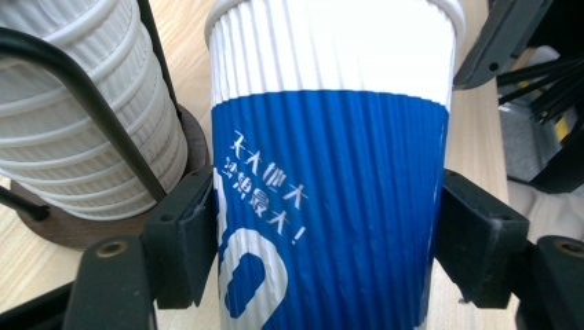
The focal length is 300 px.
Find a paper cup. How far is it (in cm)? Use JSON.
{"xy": [331, 70], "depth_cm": 5.6}
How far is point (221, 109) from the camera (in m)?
0.069
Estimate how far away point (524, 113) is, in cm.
124.7
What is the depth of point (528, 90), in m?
1.264
